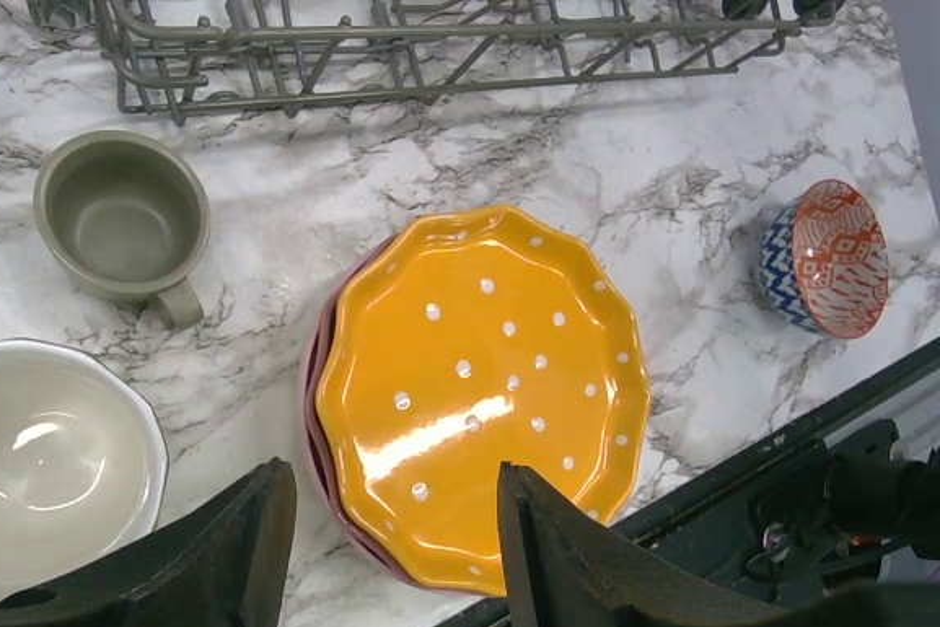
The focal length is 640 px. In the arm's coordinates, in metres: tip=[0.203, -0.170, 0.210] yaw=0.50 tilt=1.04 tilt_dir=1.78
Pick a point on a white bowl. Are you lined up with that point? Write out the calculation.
White bowl: at (33, 460)
Where the gripper would land if it went straight down: (242, 470)
Offset right in the picture ≈ -0.093 m
Offset up in the picture ≈ 0.005 m
Picture right, in the arm's axes = (cos(yaw), sin(yaw)) = (cos(0.50), sin(0.50)) = (0.878, 0.479)
Picture up, in the arm's axes = (-sin(yaw), cos(yaw)) = (-0.479, 0.878)
Move = offset right × picture right + offset up × picture up = -0.093 × (0.878, 0.479) + 0.005 × (-0.479, 0.878) = (-0.084, -0.040) m
Goal = tip + move = (0.203, -0.170) + (-0.084, -0.040) = (0.119, -0.210) m
Distance to move = √((-0.084)² + (-0.040)²) = 0.093 m
Lined up (within 0.02 m)? 0.093 ≥ 0.02, so no
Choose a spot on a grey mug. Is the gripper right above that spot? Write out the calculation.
Grey mug: at (119, 204)
Where the gripper would land if it went straight down: (242, 470)
Offset right in the picture ≈ -0.062 m
Offset up in the picture ≈ 0.125 m
Picture right, in the arm's axes = (cos(yaw), sin(yaw)) = (cos(0.50), sin(0.50)) = (0.878, 0.479)
Picture up, in the arm's axes = (-sin(yaw), cos(yaw)) = (-0.479, 0.878)
Move = offset right × picture right + offset up × picture up = -0.062 × (0.878, 0.479) + 0.125 × (-0.479, 0.878) = (-0.114, 0.080) m
Goal = tip + move = (0.203, -0.170) + (-0.114, 0.080) = (0.089, -0.090) m
Distance to move = √((-0.114)² + 0.080²) = 0.139 m
Lined up (within 0.02 m)? 0.139 ≥ 0.02, so no
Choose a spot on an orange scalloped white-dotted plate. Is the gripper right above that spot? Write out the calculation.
Orange scalloped white-dotted plate: at (486, 349)
Where the gripper would land if it went straight down: (242, 470)
Offset right in the picture ≈ 0.115 m
Offset up in the picture ≈ 0.062 m
Picture right, in the arm's axes = (cos(yaw), sin(yaw)) = (cos(0.50), sin(0.50)) = (0.878, 0.479)
Picture up, in the arm's axes = (-sin(yaw), cos(yaw)) = (-0.479, 0.878)
Move = offset right × picture right + offset up × picture up = 0.115 × (0.878, 0.479) + 0.062 × (-0.479, 0.878) = (0.071, 0.110) m
Goal = tip + move = (0.203, -0.170) + (0.071, 0.110) = (0.274, -0.060) m
Distance to move = √(0.071² + 0.110²) = 0.131 m
Lined up (within 0.02 m)? 0.131 ≥ 0.02, so no
